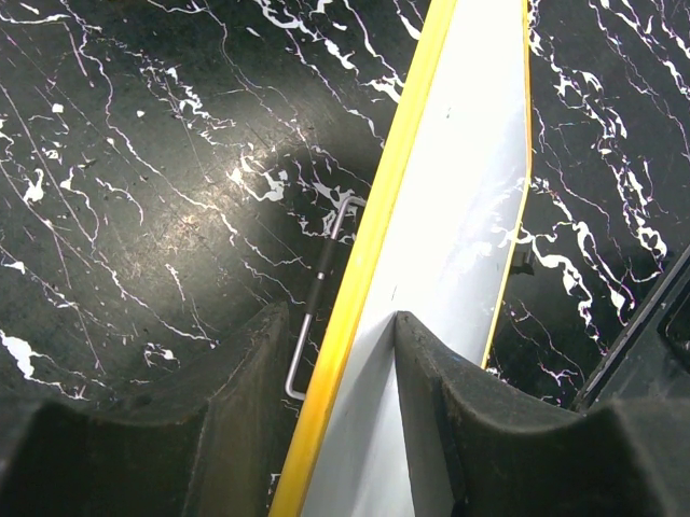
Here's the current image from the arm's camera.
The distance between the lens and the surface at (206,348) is 31.6 cm.
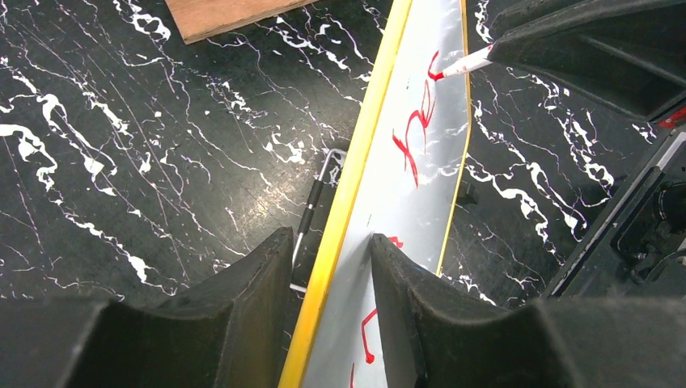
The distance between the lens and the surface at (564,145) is 43.3 cm.
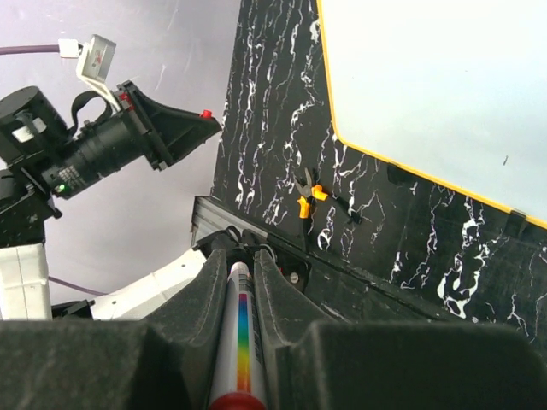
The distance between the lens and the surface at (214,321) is 8.2 cm.
